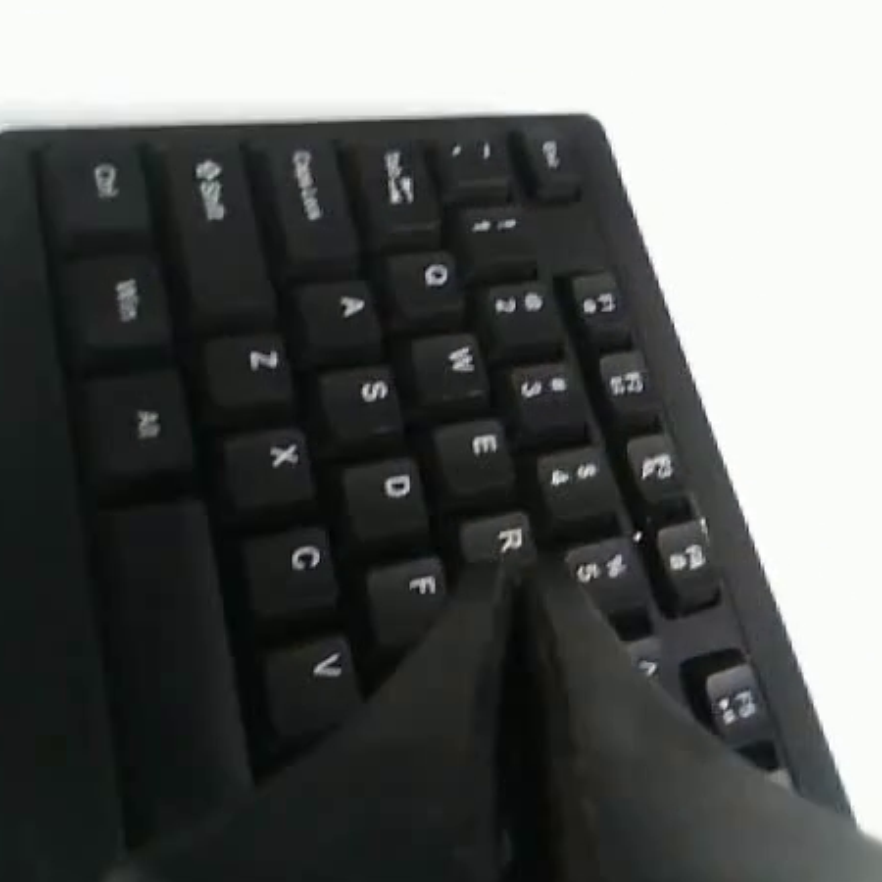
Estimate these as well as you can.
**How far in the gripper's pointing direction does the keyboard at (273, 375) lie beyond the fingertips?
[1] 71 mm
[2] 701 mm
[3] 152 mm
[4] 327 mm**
[1] 71 mm

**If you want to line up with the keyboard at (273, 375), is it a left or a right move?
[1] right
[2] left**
[2] left

